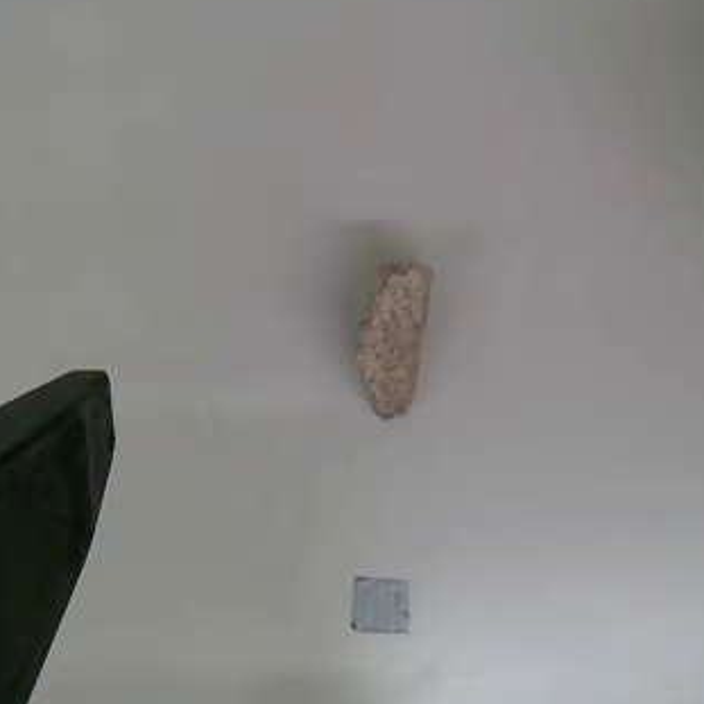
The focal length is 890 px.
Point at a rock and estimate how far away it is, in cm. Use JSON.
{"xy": [388, 356], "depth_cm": 36.6}
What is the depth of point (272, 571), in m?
0.396
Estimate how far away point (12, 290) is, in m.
0.393
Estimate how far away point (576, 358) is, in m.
0.399
